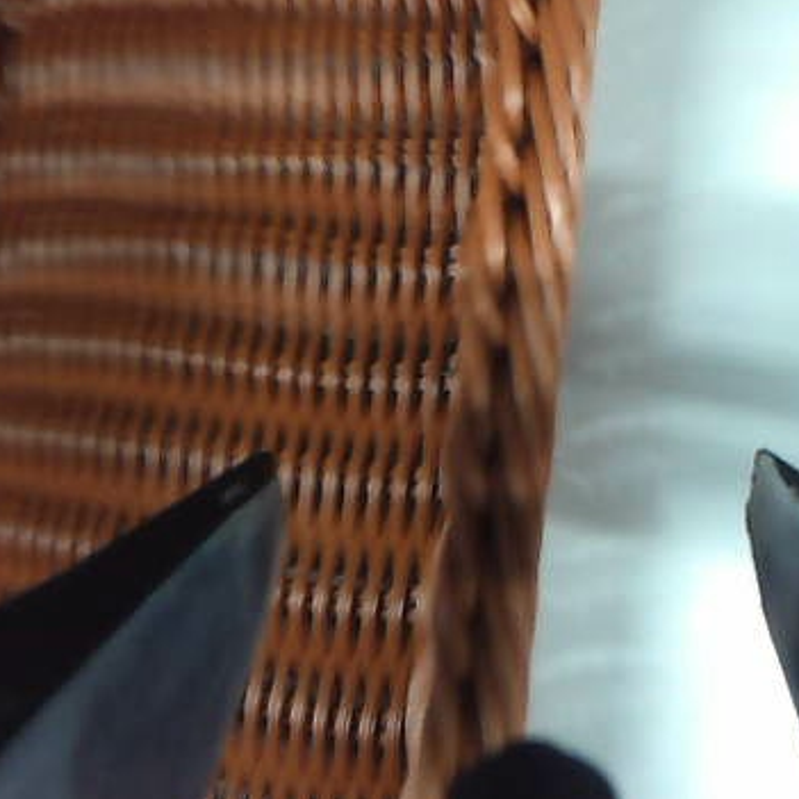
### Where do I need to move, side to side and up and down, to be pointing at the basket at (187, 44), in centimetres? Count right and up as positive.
[-7.4, 3.9]

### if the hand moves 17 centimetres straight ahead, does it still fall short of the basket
No.

